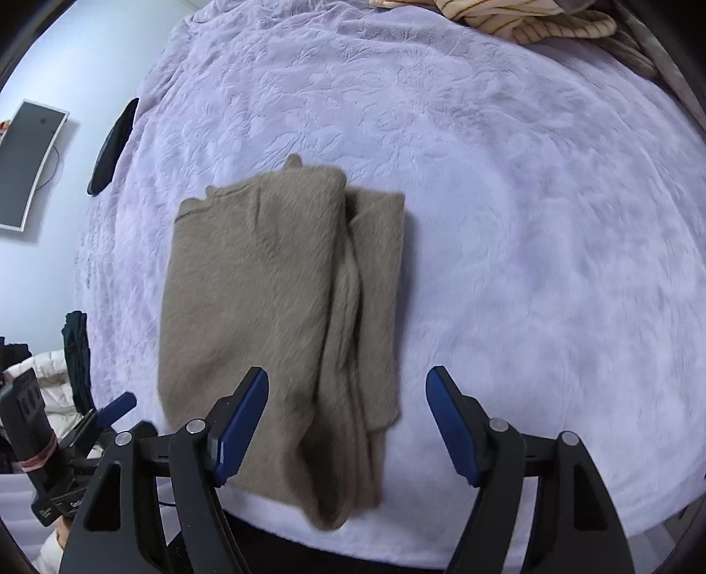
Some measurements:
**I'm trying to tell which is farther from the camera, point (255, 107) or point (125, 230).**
point (125, 230)

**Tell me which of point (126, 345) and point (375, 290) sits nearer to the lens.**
point (375, 290)

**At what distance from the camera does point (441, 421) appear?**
3.5 in

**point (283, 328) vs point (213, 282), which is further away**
point (213, 282)

